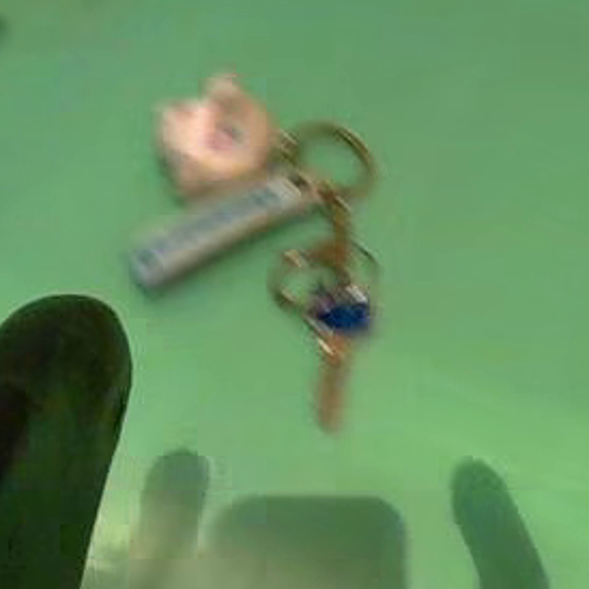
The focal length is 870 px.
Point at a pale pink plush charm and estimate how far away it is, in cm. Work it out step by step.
Location: (218, 136)
Opposite edges: (165, 160), (265, 110)
Size in the image = √((265 - 165)² + (160 - 110)²) = 112 px
Physical size ≈ 3.4 cm
Distance = focal length × physical size / size in the image = 870 × 3.4 / 112 = 26.4 cm
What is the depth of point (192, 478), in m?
0.225
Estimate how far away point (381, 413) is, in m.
0.233
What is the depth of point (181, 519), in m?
0.221
